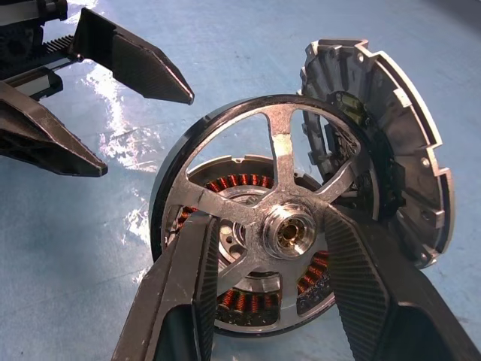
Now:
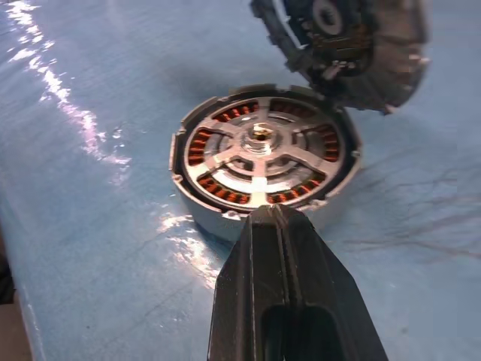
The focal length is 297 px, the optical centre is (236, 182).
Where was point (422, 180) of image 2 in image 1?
hidden
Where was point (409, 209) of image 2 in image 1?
hidden
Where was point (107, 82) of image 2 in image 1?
hidden
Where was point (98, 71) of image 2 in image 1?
hidden
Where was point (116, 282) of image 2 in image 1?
[73, 301]
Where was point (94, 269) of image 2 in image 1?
[56, 278]
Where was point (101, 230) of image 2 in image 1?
[77, 237]
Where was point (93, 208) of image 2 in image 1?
[77, 209]
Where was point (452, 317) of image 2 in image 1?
out of view
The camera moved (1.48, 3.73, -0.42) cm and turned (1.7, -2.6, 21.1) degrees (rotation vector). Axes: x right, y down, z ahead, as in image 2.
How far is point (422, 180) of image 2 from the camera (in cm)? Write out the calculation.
Same point in image 1: hidden, so can't triangulate
Depth by eye ≈ 16.5 cm
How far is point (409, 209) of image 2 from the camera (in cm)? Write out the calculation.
Same point in image 1: hidden, so can't triangulate
Depth by eye ≈ 15.5 cm
